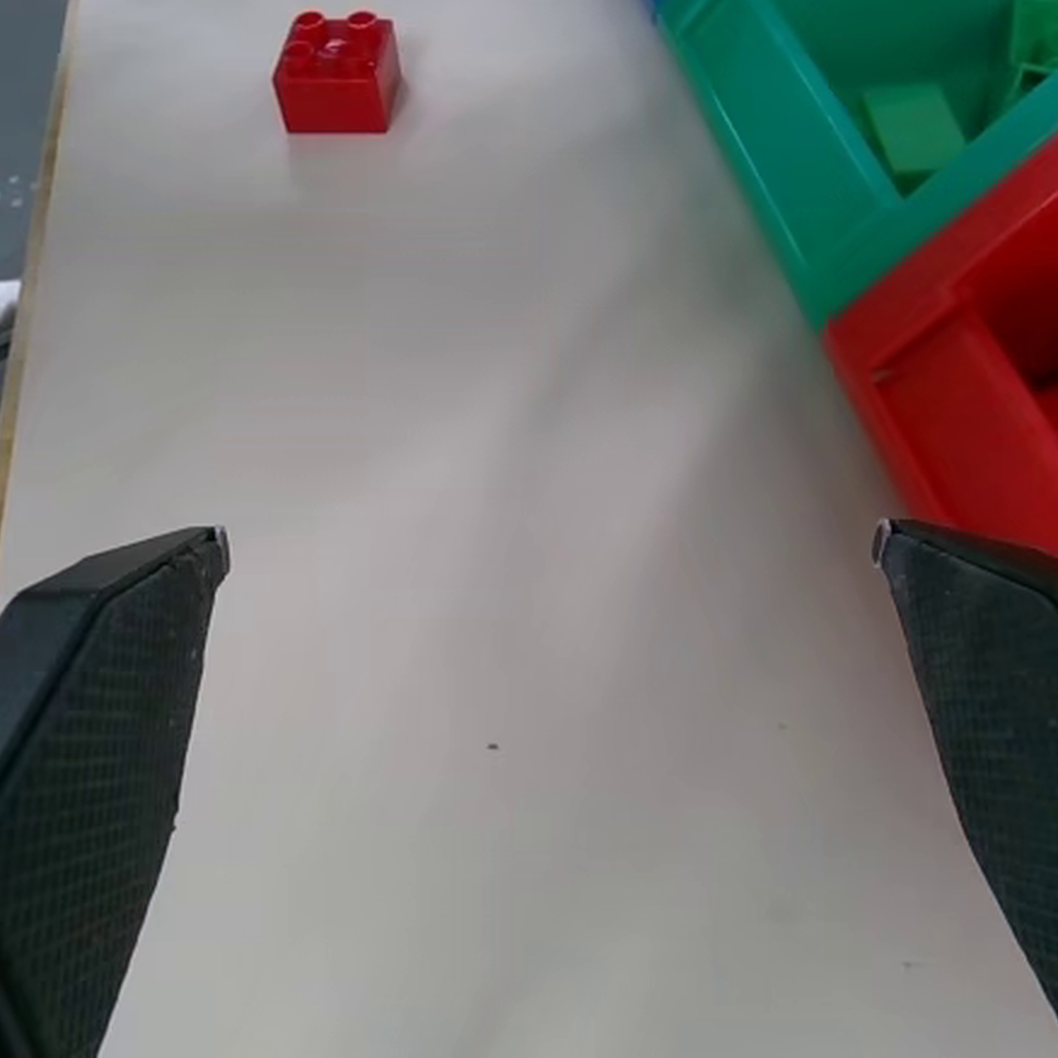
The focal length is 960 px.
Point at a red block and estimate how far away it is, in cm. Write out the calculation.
Pixel: (339, 66)
Opposite edges: (274, 72), (399, 72)
Span in pixels = 399 - 274 = 125 px
True span: about 3.7 cm
Depth = focal length * true span / span in pixels = 960 * 3.7 / 125 = 28.4 cm
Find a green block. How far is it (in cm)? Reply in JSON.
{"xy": [914, 126], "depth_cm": 22.7}
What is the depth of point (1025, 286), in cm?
18.1
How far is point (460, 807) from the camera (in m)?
0.178
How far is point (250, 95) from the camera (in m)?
0.303
